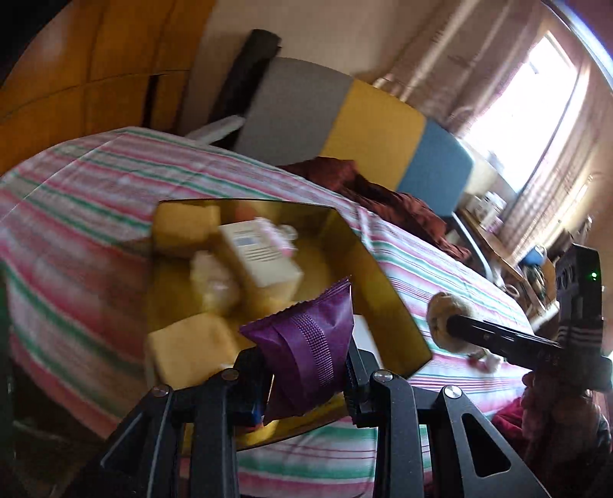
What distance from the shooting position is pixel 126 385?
0.475 feet

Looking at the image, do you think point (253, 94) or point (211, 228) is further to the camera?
point (253, 94)

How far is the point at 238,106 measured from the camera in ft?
2.855

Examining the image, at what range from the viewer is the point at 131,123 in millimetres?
675

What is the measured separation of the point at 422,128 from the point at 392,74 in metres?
0.353

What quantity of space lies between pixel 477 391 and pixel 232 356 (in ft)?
1.319

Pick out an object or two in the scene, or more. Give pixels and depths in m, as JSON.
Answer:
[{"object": "gold box", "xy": [383, 306], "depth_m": 0.304}, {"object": "purple foil packet", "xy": [306, 344], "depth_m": 0.081}, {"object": "white carton", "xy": [260, 256], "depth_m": 0.241}]

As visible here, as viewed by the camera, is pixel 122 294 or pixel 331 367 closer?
pixel 331 367

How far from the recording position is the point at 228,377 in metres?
0.075

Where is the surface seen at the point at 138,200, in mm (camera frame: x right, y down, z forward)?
(-271, -110, 302)

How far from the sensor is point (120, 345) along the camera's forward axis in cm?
16.5

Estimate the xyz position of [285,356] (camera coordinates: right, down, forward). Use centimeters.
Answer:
(-0.7, 3.1, 7.9)

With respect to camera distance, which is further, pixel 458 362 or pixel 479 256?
pixel 479 256

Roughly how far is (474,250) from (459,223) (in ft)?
0.722

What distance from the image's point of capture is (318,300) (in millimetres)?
96

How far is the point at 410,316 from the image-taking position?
26.3 cm

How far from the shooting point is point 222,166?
45.5 centimetres

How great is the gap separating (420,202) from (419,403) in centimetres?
79.1
